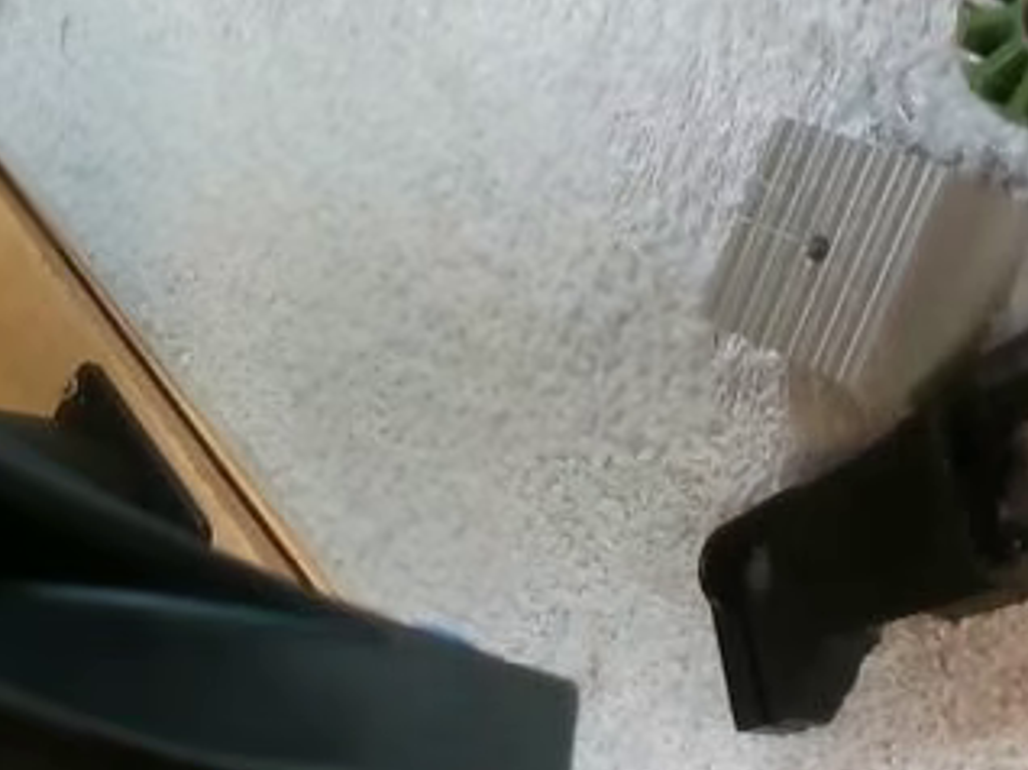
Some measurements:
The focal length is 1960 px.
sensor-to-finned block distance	0.337m.
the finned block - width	0.046m.
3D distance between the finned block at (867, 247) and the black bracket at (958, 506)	0.046m.
